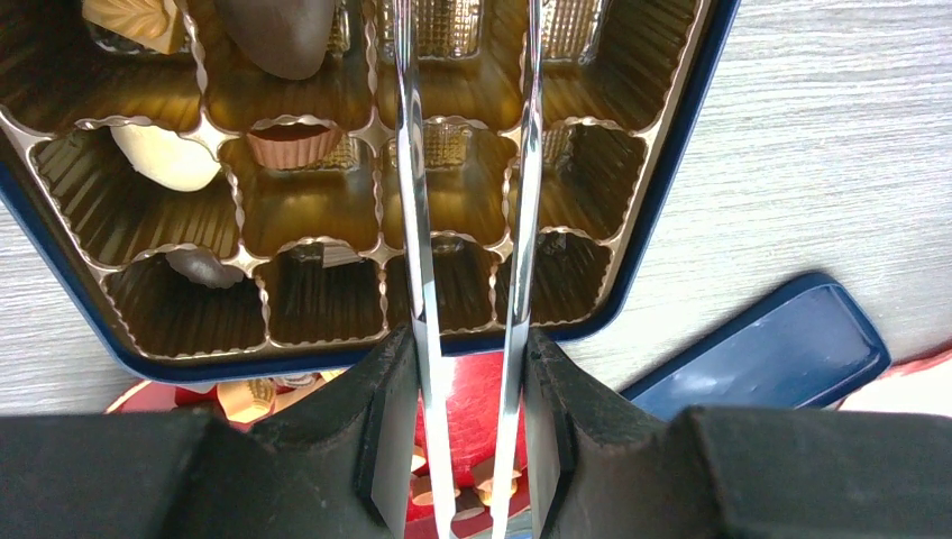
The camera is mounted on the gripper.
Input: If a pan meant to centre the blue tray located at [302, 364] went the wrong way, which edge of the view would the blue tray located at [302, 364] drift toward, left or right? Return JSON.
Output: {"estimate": "left"}
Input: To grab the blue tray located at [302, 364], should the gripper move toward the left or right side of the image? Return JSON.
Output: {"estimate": "left"}
